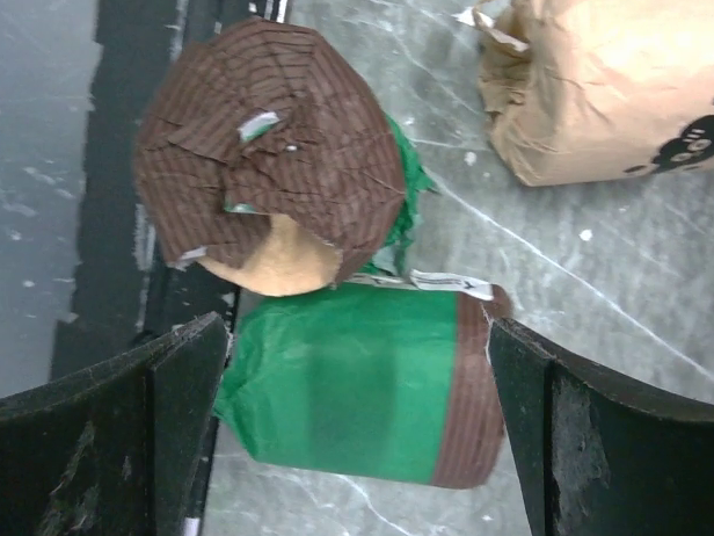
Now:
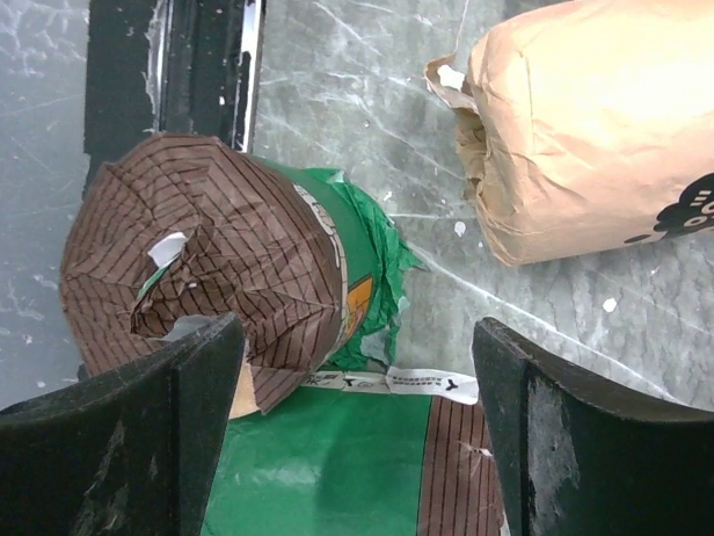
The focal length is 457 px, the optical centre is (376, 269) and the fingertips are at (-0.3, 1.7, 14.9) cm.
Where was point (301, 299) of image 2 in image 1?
[383, 183]
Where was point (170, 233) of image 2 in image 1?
[263, 113]
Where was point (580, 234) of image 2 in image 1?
[599, 158]
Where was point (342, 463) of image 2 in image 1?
[385, 339]
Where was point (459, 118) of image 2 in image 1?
[484, 57]
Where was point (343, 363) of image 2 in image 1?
[365, 269]
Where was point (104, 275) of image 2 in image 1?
[195, 147]
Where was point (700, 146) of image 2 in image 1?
[705, 91]
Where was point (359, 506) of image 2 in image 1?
[401, 373]
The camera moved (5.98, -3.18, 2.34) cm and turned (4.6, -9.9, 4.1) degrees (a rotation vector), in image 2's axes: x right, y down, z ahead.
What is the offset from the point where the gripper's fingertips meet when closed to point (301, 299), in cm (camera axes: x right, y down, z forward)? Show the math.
Match in image 1: (383, 183)
Lens distortion: small
With the camera's turn undone = (383, 183) rotated by (-4.6, 9.9, -4.1) degrees = (457, 216)
Disparity in x = 457 - 301 = 156 px
Pixels from centre = 457 - 376 = 81 px
Depth = (focal length * move right - pixels from centre * move ahead) / disparity = (457 * 5.98 - 81 * 2.34) / 156 = (2732.86 - 189.54) / 156 = 2543.32 / 156 = 16.3 cm
Right of the camera = (x - centre x) * depth / focal length = (301 - 376) * 16.3 / 457 = -2.7 cm
Down from the camera = (y - centre y) * depth / focal length = (299 - 269) * 16.3 / 457 = 1.1 cm
Offset = (right, down, depth) - fingertips = (-2.7, 1.1, 16.3) - (-0.3, 1.7, 14.9) = (-2.4, -0.6, 1.4) cm
Between the fingers? maybe
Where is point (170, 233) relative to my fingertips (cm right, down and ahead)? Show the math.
Match in image 1: (263, 113)
Lens distortion: small
With the camera's turn undone = (263, 113) rotated by (-4.6, 9.9, -4.1) degrees = (337, 162)
Disparity in x = 337 - 170 = 167 px
Pixels from centre = 337 - 376 = -39 px
Depth = (focal length * move right - pixels from centre * move ahead) / disparity = (457 * 5.98 - (-39) * 2.34) / 167 = (2732.86 - (-91.26)) / 167 = 2824.12 / 167 = 16.9 cm
Right of the camera = (x - centre x) * depth / focal length = (170 - 376) * 16.9 / 457 = -7.6 cm
Down from the camera = (y - centre y) * depth / focal length = (233 - 269) * 16.9 / 457 = -1.3 cm
Offset = (right, down, depth) - fingertips = (-7.6, -1.3, 16.9) - (-0.3, 1.7, 14.9) = (-7.3, -3.0, 2.0) cm
Between the fingers? no
